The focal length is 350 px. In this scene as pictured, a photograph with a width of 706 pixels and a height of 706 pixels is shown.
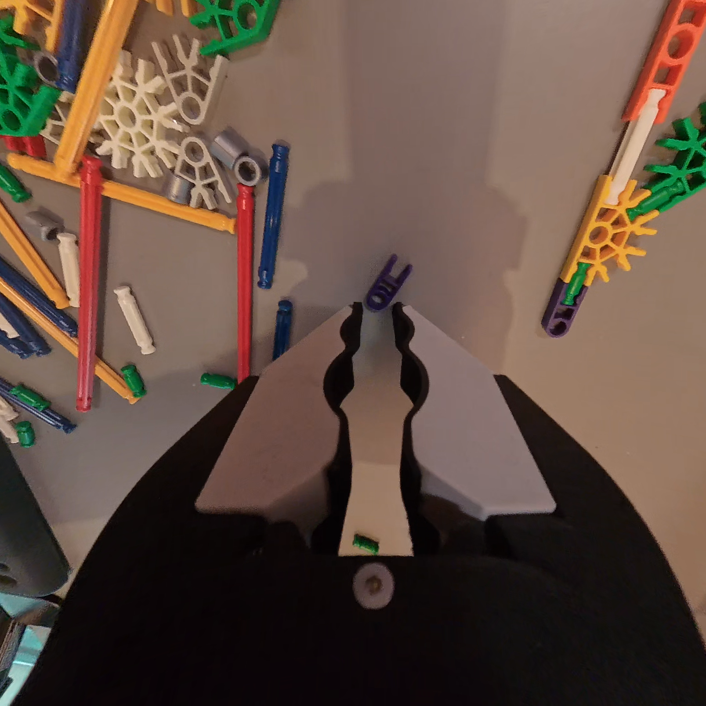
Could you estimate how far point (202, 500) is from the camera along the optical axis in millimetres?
67

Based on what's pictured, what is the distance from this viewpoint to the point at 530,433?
0.08 m

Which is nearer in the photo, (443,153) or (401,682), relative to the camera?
(401,682)

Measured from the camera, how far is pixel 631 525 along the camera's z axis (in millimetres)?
59

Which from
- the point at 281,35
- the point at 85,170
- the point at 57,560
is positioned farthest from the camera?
the point at 57,560

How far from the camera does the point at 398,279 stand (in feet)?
0.47

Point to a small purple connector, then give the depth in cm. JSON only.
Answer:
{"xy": [385, 284], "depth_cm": 14.6}

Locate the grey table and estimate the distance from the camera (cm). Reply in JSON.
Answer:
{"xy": [412, 102], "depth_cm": 11.4}

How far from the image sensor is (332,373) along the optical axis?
0.10 m

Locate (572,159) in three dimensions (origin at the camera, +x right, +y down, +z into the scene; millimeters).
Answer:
(76, -67, 114)

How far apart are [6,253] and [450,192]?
19.6cm

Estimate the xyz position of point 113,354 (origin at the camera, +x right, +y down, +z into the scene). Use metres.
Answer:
(-0.121, 0.000, 0.191)

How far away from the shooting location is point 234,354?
0.588ft

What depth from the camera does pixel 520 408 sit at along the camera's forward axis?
82 mm

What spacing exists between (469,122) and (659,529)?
0.24 metres

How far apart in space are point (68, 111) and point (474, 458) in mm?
175

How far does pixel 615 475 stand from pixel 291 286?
0.19 meters

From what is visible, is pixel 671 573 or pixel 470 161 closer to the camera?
pixel 671 573

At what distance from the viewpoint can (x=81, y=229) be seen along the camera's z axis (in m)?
0.15
